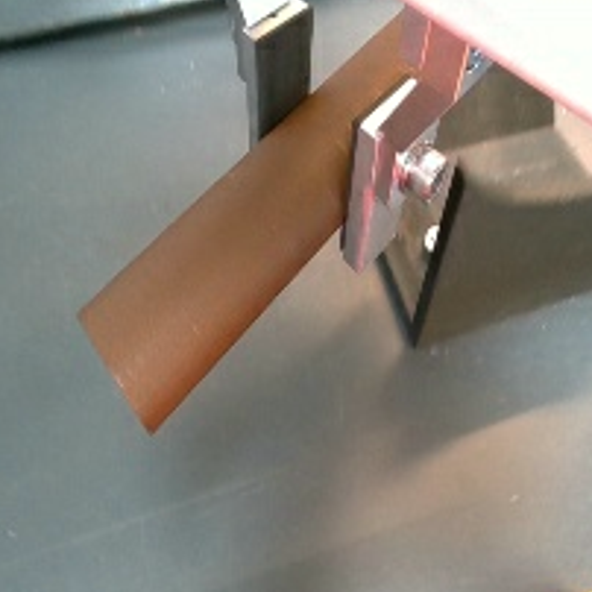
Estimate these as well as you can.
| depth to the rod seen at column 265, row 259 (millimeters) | 135 |
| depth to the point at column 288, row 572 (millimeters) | 160 |
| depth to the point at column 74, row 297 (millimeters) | 211 |
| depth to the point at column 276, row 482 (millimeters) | 174 |
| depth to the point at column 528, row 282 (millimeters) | 193 |
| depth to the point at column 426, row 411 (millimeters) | 187 |
